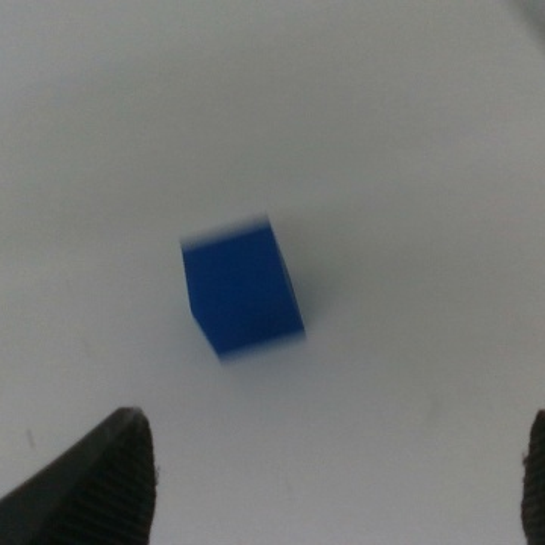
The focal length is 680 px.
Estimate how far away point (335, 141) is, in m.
0.471
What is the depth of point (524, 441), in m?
0.319
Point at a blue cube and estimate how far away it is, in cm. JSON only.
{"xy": [242, 288], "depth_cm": 34.3}
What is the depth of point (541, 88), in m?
0.462
